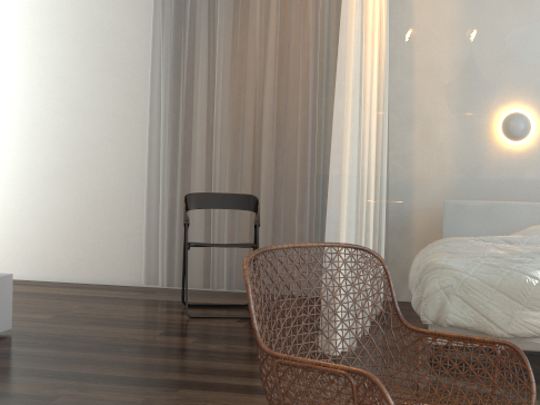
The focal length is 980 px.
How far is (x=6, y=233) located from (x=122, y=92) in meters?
1.49

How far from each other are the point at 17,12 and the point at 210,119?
194 cm

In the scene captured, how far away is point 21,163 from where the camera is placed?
7.78 meters

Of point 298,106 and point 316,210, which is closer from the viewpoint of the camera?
point 316,210

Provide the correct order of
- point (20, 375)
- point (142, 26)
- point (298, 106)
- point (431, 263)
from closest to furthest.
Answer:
point (431, 263), point (20, 375), point (298, 106), point (142, 26)

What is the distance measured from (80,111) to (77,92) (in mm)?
151

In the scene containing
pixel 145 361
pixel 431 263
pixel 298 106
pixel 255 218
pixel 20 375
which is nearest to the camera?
pixel 431 263

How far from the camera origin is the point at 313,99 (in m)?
6.99

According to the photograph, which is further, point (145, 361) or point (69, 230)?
point (69, 230)

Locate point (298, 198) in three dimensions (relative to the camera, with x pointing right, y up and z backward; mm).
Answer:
(199, 28, -6946)

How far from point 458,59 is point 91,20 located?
444cm

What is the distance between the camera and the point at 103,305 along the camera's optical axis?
6562 millimetres

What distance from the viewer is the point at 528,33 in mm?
3769

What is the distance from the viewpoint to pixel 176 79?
7111 mm

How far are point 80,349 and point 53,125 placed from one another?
3.13 m

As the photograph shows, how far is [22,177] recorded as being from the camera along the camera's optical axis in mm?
7783

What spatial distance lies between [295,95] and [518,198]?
3.36 m

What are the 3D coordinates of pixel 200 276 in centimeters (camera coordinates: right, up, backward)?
(-51, -54, -713)

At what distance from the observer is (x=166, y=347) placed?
16.8 feet

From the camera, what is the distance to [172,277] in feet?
23.5

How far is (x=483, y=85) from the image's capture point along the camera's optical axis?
12.5ft

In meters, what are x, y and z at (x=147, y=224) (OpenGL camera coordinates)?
(-0.91, -0.16, -7.23)
